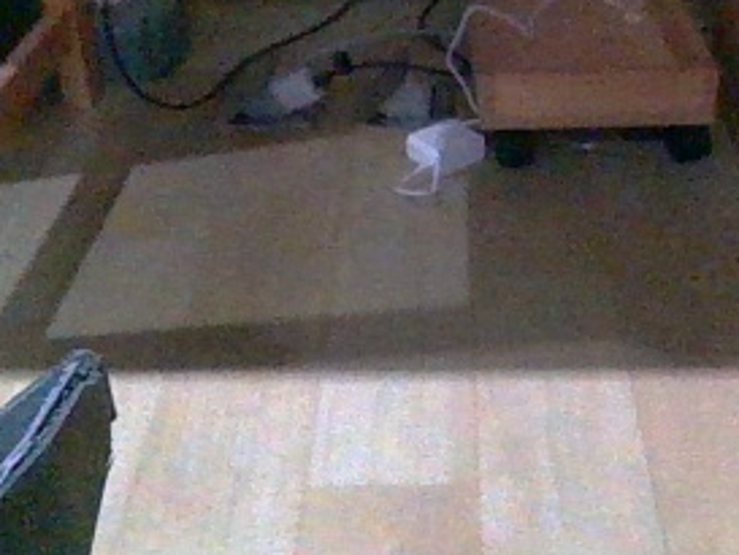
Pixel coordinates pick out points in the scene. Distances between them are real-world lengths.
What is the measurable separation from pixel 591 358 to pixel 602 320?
4.8 centimetres

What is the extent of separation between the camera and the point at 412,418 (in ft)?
2.855

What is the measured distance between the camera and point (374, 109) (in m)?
1.249

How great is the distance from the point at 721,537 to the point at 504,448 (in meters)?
0.171

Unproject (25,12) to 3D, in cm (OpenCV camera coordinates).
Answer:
(-41.6, -32.3, 131.2)

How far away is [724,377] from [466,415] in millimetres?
215

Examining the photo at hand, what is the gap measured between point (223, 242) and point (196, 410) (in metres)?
0.221

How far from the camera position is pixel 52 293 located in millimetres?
1016

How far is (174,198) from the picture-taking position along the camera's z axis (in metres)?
1.126

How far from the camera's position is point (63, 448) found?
0.303ft

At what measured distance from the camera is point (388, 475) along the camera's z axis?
827mm

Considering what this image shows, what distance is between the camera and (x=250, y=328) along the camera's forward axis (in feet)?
3.165

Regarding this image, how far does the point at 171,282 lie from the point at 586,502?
43.8cm

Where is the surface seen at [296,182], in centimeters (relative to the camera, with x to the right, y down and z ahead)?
(-7.5, -10.1, 113.6)

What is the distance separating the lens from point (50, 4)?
1.189 m

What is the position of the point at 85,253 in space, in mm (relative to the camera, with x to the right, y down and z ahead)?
(-271, -26, 1062)

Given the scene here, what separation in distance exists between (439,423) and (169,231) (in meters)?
0.372

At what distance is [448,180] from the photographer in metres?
1.125
